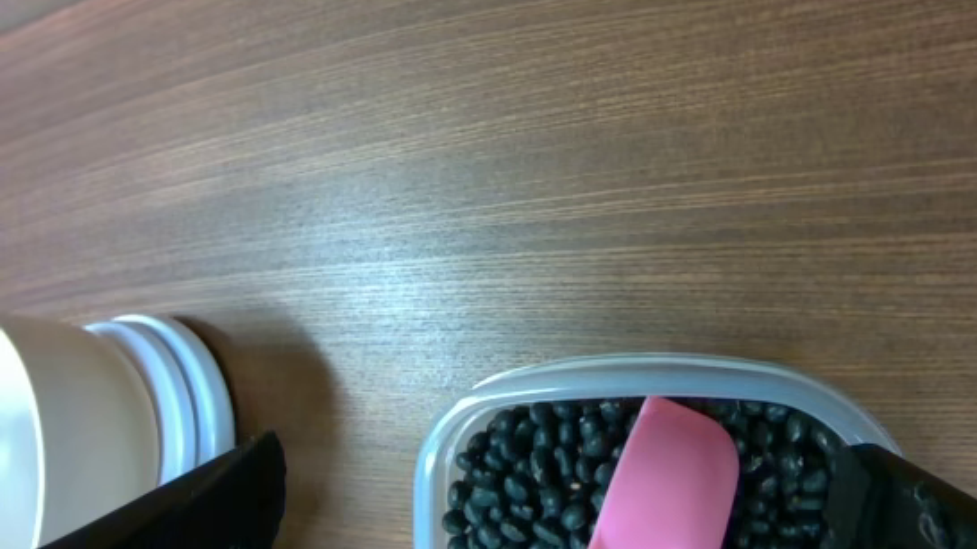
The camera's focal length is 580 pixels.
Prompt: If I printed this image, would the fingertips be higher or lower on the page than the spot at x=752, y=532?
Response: The fingertips are higher in the image.

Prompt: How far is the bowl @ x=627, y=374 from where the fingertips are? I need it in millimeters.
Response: About 92 mm straight-line.

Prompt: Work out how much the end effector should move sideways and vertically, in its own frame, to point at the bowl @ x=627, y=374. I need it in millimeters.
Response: Move the gripper 19 mm to the right and 39 mm down.

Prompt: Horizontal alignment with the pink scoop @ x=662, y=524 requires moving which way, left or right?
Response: Looks like right.

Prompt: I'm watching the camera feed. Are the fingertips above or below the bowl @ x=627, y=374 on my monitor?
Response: In the picture, the fingertips are below the bowl @ x=627, y=374.

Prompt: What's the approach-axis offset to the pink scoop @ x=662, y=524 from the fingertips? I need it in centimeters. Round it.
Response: 5 cm or so.

